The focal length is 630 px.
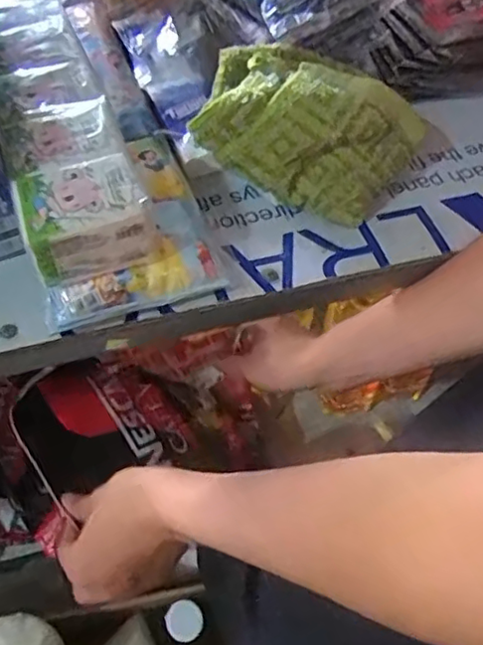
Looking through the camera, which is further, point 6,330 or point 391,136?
point 391,136

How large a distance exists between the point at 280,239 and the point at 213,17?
0.702 ft

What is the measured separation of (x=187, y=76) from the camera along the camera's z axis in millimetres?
539

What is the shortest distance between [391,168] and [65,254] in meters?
0.252

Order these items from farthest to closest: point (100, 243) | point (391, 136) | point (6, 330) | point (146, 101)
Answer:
point (146, 101), point (391, 136), point (6, 330), point (100, 243)

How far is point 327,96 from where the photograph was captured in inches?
17.13

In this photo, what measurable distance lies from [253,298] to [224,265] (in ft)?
0.110

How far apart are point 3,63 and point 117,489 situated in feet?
1.064

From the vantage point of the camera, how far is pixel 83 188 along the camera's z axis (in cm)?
37.3

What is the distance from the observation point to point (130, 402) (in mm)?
628

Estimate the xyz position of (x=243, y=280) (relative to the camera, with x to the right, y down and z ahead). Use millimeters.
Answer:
(1, -29, 432)

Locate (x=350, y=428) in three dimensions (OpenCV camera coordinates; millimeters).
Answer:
(145, 141, 874)

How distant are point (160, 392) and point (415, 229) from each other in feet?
1.040

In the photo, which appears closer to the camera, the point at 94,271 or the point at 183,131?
the point at 94,271

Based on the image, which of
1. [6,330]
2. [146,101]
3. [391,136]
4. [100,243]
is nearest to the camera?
[100,243]

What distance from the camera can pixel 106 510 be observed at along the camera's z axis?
18.39 inches

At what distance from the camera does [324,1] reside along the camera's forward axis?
477 millimetres

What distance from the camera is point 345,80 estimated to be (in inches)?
18.05

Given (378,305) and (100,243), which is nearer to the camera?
(100,243)

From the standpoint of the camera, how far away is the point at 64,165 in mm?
384

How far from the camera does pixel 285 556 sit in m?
0.314

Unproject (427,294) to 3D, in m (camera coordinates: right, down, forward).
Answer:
(0.134, -0.021, 0.464)
